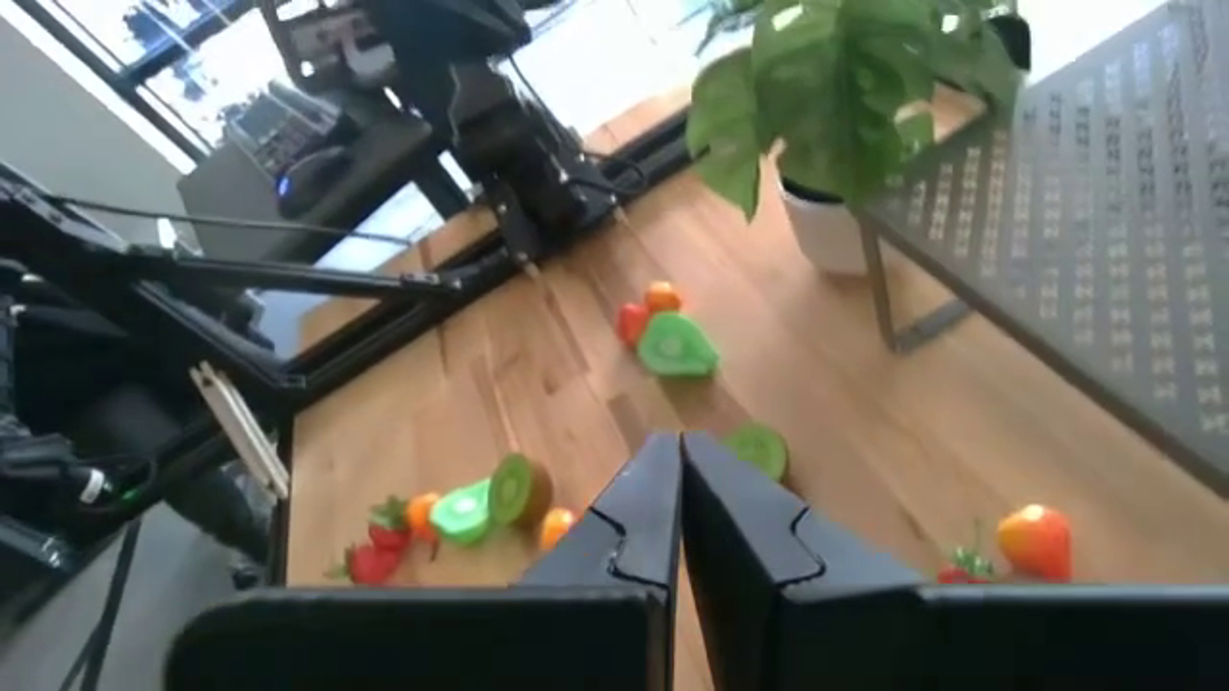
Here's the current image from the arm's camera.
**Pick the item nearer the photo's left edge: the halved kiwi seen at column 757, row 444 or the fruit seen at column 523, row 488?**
the fruit

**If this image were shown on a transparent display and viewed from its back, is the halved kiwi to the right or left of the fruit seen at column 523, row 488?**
left

